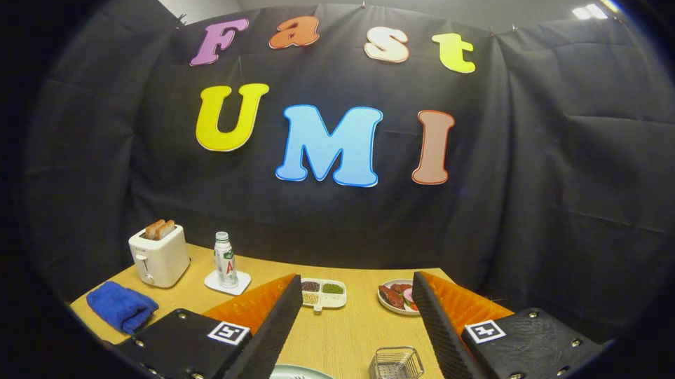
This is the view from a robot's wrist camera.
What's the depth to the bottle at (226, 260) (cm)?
54.2 cm
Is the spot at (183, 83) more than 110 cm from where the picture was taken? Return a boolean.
false
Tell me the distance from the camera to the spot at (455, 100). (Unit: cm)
65.0 cm
